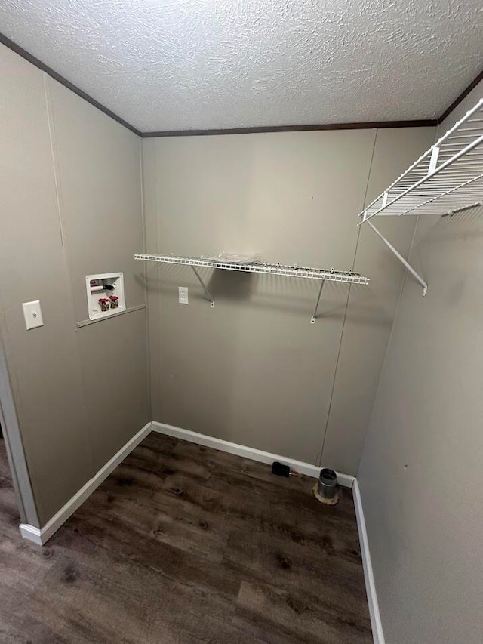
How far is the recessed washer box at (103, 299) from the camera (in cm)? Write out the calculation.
Edges: (102, 273), (105, 317)
Real size ≈ 28.7 cm
Size in pixels = √((105 - 102)² + (317 - 273)²) = 44 px
Focal length ≈ 250 px
Distance from the camera = focal length · real size / size in pixels = 250 · 28.7 / 44 = 163.1 cm
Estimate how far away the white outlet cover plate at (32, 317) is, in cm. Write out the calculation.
Edges: (30, 301), (34, 329)
Real size ≈ 13.5 cm
Size in pixels = √((34 - 30)² + (329 - 301)²) = 28 px
Distance from the camera = focal length · real size / size in pixels = 250 · 13.5 / 28 = 120.5 cm
